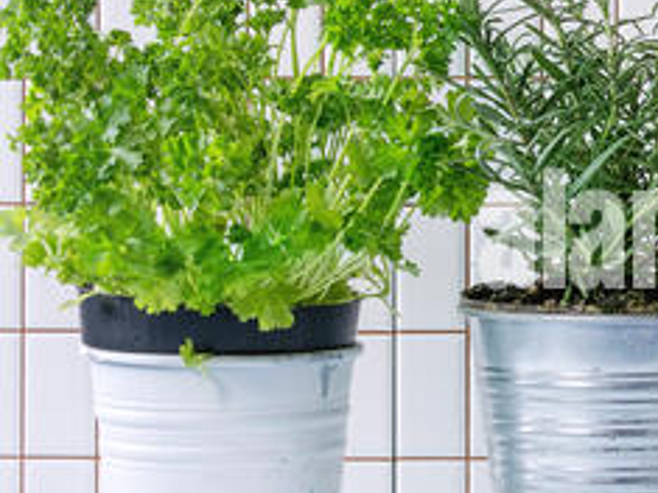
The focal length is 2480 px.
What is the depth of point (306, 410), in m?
1.187
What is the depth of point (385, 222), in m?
1.179
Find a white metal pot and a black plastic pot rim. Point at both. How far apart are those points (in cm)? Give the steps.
White metal pot: pixel (222, 471), depth ≈ 117.1 cm
Black plastic pot rim: pixel (211, 329), depth ≈ 116.2 cm
Offset across the image ≈ 6.8 cm
Depth offset = 117.1 - 116.2 = 0.9 cm
Total distance = √(offset across the image² + depth offset²) = √(6.8² + 0.9²) = 6.9 cm
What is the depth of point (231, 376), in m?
1.166
